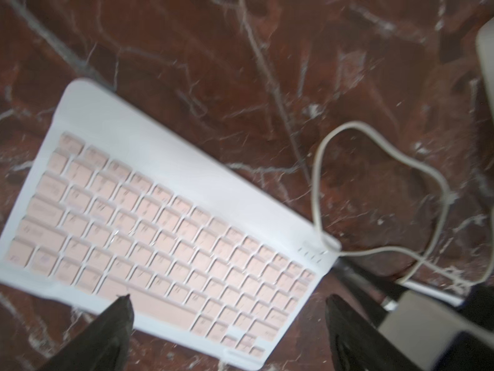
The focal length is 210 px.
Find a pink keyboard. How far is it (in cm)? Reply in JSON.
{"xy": [109, 235], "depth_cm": 16.1}
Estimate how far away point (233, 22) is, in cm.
14.6
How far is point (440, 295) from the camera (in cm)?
23.8
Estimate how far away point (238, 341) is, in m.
0.205
